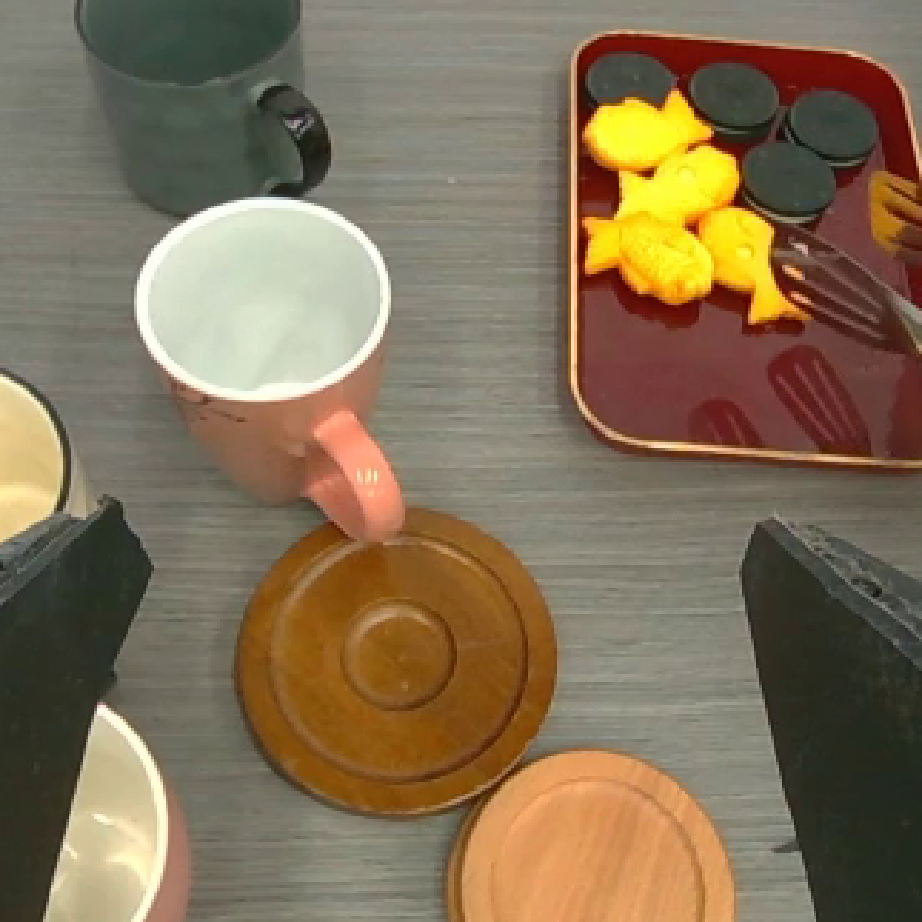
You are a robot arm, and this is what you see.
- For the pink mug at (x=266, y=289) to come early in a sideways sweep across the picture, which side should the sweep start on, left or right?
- left
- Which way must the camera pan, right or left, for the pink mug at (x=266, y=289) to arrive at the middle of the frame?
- left
